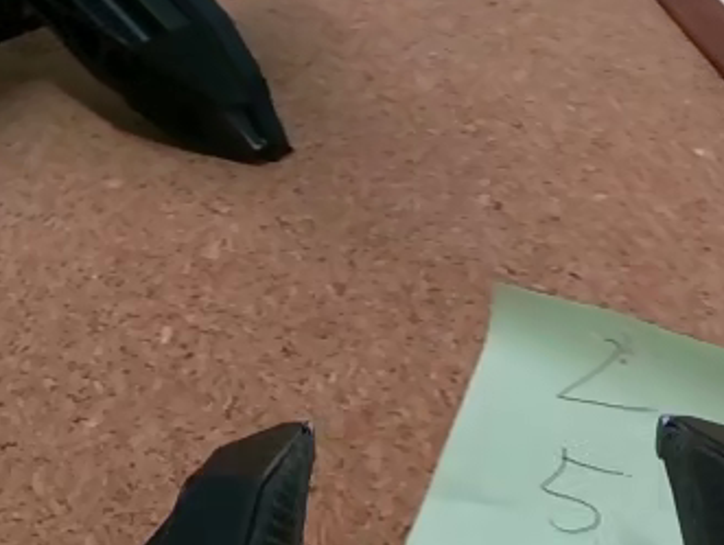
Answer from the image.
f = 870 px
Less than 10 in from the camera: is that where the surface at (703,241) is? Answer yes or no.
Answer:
Yes.
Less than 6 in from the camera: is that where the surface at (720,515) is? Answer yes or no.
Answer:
Yes.
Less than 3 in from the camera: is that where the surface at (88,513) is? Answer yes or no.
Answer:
No.
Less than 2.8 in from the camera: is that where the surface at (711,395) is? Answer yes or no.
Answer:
No.
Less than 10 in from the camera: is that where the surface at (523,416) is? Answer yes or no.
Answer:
Yes.
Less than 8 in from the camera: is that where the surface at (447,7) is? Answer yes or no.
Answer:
No.
